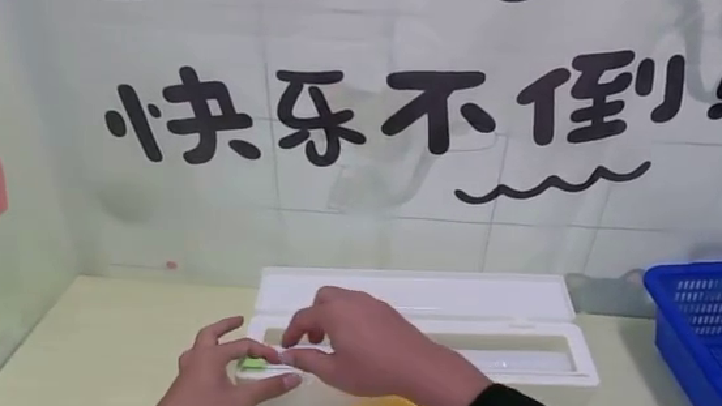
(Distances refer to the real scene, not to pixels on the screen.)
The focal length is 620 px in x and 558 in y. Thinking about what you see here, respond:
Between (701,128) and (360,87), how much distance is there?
0.34 meters

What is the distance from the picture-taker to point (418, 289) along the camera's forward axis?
65.7 cm

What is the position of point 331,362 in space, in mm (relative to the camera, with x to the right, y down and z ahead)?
(-22, 134, 467)

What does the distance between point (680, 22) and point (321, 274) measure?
1.443 ft

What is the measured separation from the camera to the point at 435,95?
2.002 ft

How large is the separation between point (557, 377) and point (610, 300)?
208mm

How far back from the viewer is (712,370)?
2.185 feet

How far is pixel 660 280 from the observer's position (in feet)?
2.14

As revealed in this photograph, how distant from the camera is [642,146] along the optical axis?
63.0 cm

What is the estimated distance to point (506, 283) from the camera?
0.68 metres

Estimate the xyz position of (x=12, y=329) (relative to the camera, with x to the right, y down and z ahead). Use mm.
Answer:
(-379, 153, 690)

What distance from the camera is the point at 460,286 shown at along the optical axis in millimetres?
667

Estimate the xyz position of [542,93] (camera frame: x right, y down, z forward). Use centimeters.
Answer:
(17.3, -11.4, 59.9)

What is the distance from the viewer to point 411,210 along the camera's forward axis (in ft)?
2.28

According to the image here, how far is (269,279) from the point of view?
675 millimetres
